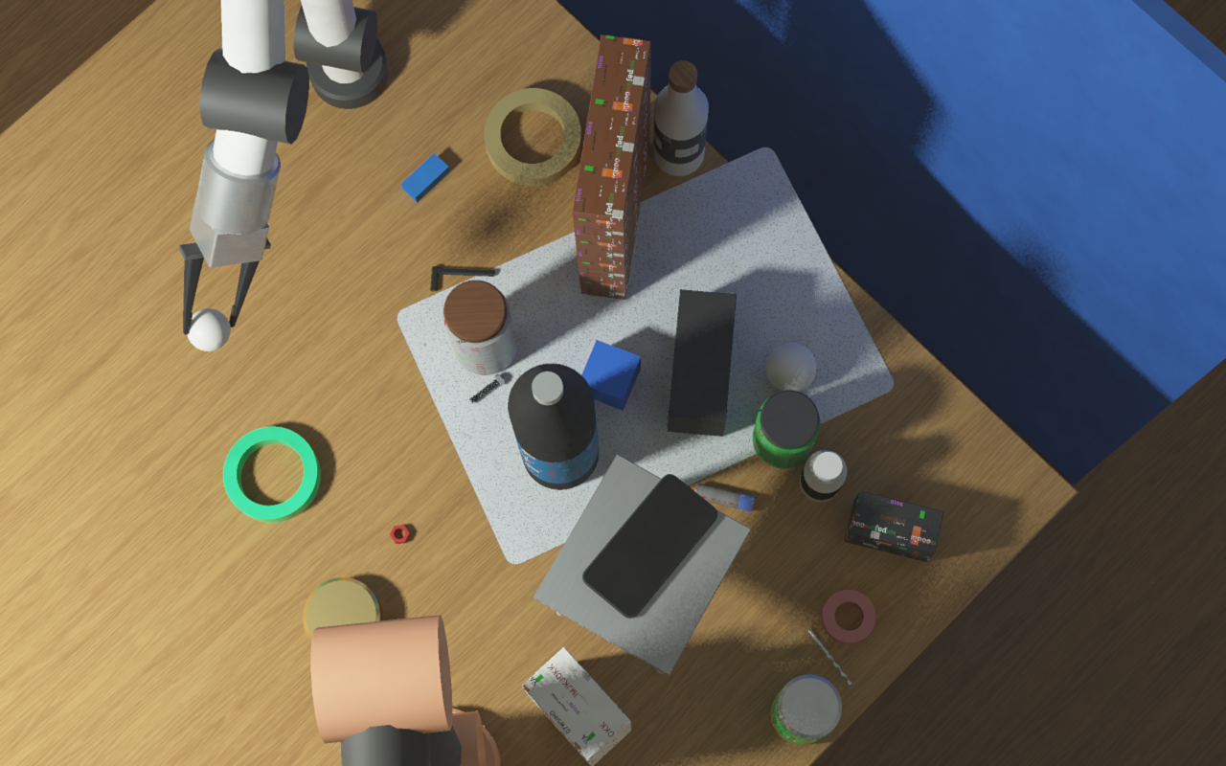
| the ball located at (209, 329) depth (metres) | 1.85 |
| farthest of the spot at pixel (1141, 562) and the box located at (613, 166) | spot at pixel (1141, 562) |
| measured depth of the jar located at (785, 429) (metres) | 2.02 |
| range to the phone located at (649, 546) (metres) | 1.92 |
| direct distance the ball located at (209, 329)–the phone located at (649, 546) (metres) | 0.49 |
